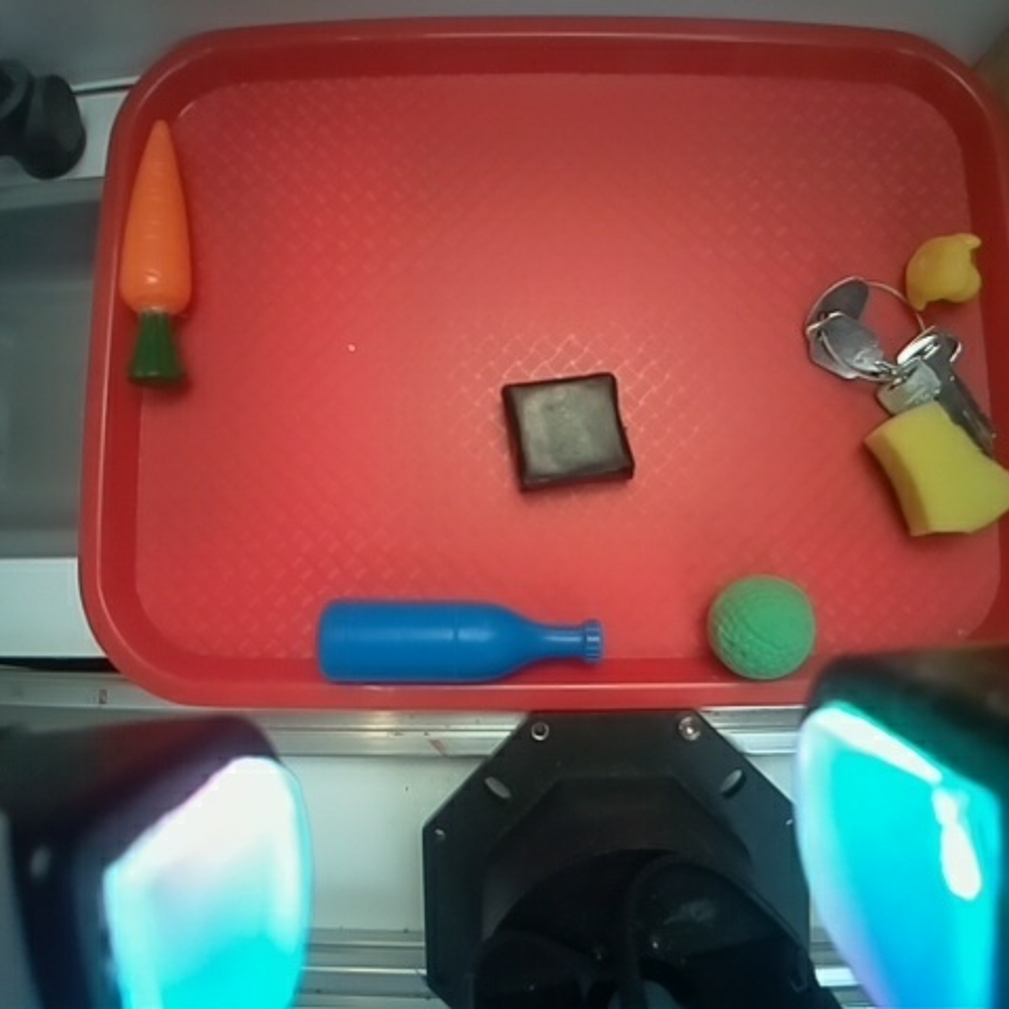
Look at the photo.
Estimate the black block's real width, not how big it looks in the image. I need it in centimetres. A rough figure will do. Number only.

4

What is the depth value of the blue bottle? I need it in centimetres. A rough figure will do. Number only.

27

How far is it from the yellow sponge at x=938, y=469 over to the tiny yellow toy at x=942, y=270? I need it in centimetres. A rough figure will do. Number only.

9

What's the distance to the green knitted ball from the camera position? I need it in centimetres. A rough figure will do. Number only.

27

